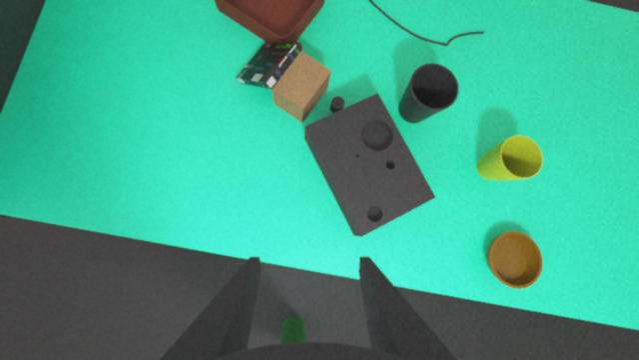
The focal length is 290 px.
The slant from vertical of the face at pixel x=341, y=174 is 90°.
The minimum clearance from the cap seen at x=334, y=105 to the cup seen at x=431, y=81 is 0.09 m.
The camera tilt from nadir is 10°.
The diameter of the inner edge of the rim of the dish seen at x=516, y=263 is 0.08 m.
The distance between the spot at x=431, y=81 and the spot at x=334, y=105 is 0.16 m.
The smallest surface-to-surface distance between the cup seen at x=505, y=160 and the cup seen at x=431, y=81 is 0.09 m.
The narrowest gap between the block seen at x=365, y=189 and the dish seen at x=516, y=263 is 0.12 m.
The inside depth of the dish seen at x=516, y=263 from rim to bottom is 0.02 m.
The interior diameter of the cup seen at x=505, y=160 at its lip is 0.06 m.
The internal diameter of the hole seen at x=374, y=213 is 0.02 m.
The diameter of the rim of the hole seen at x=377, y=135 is 0.05 m.
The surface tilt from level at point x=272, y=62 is 42°.
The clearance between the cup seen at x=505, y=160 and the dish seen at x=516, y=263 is 0.08 m.
